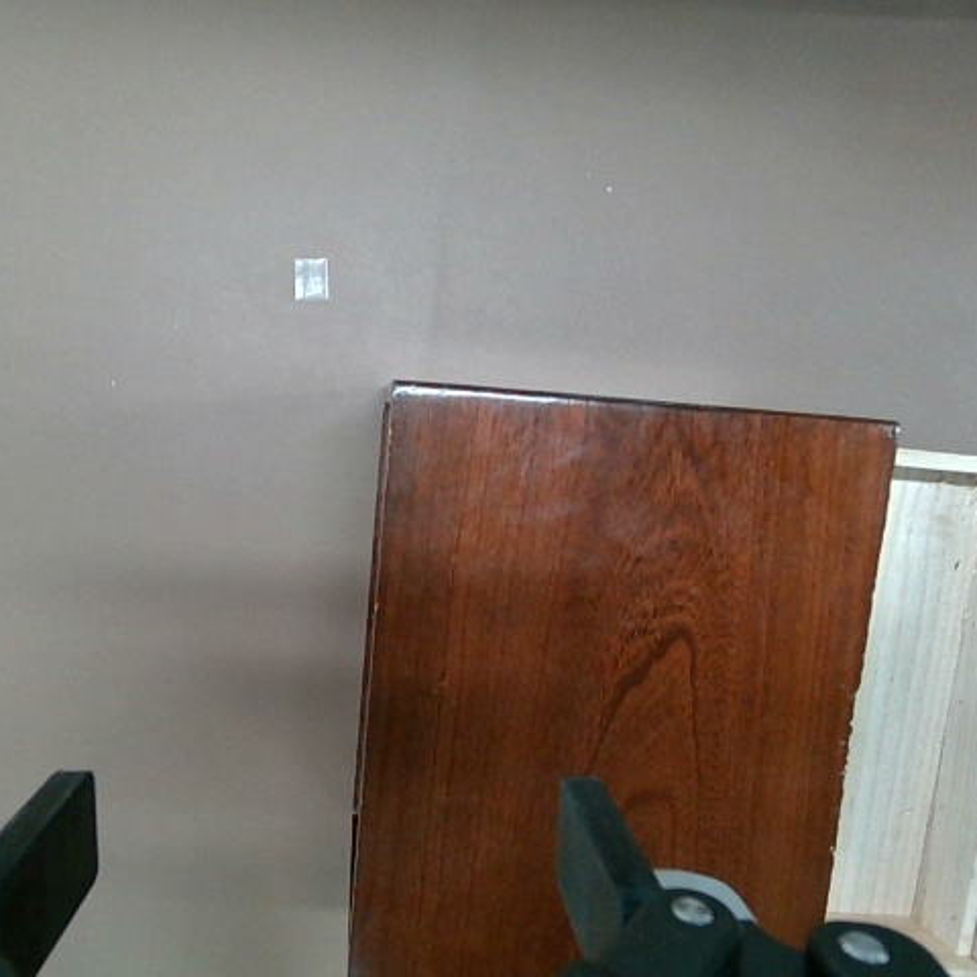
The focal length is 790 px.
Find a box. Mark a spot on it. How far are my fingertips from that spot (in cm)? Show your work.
Where the fingertips would meet: pixel (329, 795), depth ≈ 16.4 cm
Box: pixel (615, 672), depth ≈ 40.4 cm
Ahead = object depth - fingertip depth = 40.4 - 16.4 = 24.0 cm
Right of the fingertips ≈ 13.2 cm
Down from the fingertips ≈ 2.8 cm
Total distance = sqrt(ahead^2 + right^2 + down^2) = sqrt(24.0^2 + 13.2^2 + 2.8^2) = 27.5 cm
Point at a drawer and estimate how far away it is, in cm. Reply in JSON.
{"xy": [933, 713], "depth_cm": 51.1}
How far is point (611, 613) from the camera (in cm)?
40.1
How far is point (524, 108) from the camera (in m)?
0.573
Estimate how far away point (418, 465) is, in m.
0.390
